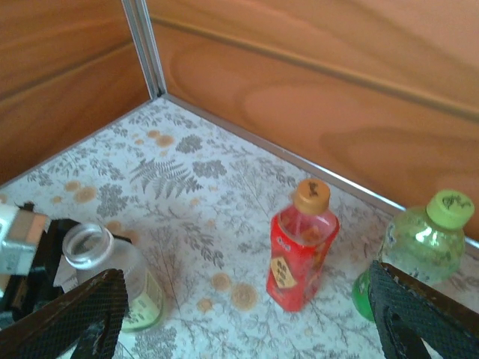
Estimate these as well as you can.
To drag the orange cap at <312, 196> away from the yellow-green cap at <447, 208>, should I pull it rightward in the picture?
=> no
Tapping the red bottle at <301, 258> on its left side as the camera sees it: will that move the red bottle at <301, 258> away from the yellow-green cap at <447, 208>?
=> no
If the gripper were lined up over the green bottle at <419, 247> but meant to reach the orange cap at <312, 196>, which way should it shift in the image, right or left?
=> left
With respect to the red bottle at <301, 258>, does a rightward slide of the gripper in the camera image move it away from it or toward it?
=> toward it
